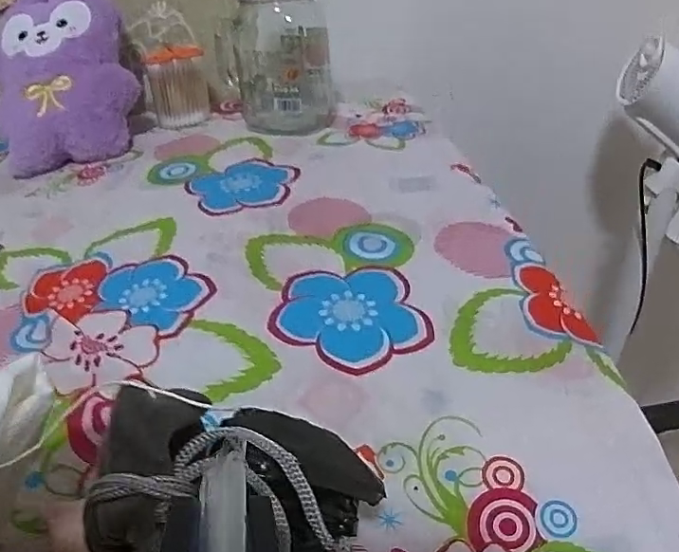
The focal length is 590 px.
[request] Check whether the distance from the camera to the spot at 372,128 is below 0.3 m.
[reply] No.
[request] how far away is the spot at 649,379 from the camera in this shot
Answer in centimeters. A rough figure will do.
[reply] 102 cm.
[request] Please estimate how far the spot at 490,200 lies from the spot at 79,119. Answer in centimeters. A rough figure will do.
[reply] 35 cm.
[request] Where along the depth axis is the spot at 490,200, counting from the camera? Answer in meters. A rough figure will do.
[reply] 0.40 m.
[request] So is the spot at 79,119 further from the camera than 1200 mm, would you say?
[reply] No.
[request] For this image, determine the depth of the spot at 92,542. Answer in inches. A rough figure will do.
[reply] 6 in.
